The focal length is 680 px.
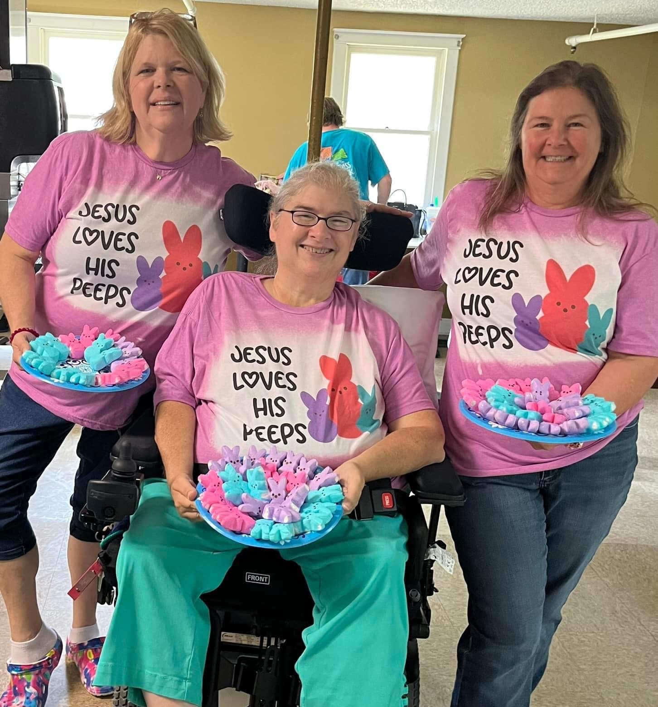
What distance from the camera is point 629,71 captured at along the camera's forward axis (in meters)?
5.85

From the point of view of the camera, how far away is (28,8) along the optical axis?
571 cm

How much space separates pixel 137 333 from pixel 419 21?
5273mm

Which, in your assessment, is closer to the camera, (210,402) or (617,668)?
(210,402)

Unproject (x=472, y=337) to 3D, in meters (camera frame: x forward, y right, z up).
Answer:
(1.38, 0.29, 0.03)

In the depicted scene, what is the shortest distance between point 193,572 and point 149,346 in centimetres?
53

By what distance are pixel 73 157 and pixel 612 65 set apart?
18.8 ft

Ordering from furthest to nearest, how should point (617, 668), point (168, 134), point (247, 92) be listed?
point (247, 92), point (617, 668), point (168, 134)

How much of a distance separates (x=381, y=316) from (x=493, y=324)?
276mm

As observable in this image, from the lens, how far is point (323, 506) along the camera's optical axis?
1123 millimetres

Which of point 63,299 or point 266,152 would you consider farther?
point 266,152

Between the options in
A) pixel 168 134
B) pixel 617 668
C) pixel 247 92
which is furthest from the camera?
pixel 247 92

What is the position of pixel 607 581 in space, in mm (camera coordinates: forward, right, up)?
(2316, 957, -780)

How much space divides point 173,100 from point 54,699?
1.44 meters

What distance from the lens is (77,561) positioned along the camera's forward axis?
169 centimetres

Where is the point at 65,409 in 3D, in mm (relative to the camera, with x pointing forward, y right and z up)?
(1427, -556, -119)

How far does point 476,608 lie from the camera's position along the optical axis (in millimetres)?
1352

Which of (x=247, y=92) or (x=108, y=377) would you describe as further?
(x=247, y=92)

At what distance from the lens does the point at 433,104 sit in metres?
6.05

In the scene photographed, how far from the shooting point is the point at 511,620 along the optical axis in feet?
4.24

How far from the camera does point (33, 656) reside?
1.58m

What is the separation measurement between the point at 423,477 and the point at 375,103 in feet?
17.7

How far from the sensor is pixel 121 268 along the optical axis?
1455 millimetres
